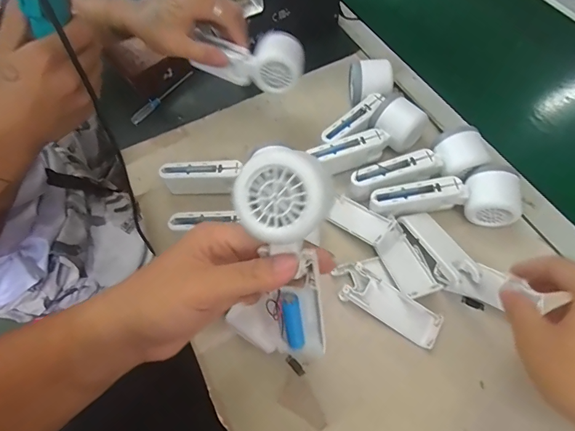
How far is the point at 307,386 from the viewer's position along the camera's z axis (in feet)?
1.26

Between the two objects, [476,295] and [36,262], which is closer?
[476,295]

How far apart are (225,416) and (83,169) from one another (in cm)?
56.2

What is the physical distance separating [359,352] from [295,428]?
9.5 cm

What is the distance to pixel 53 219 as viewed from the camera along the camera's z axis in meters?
0.59

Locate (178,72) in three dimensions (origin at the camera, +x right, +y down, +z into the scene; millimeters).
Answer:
(-168, -221, 601)

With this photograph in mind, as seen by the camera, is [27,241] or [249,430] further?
[27,241]

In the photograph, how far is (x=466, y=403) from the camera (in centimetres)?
36.9

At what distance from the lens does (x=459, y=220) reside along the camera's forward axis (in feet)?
1.52

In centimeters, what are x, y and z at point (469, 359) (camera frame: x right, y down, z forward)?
(18.3, 14.5, 39.2)

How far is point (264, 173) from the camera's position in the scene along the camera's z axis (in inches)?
9.23

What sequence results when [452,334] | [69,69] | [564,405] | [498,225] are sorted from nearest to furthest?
1. [564,405]
2. [69,69]
3. [452,334]
4. [498,225]

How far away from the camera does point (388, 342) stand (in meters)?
0.40

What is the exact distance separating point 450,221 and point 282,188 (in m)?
0.31

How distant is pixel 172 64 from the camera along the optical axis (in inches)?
22.99

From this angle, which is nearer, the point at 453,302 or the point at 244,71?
the point at 453,302

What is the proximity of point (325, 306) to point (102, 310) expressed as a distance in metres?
0.23

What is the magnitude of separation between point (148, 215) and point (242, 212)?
30.5cm

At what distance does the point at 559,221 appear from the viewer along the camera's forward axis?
1.478 ft

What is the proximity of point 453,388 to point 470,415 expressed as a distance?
2.6 centimetres

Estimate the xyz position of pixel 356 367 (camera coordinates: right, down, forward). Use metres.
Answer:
(0.069, 0.153, 0.390)

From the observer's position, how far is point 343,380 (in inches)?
15.14

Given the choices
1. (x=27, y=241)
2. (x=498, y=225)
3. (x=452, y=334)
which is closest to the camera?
(x=452, y=334)
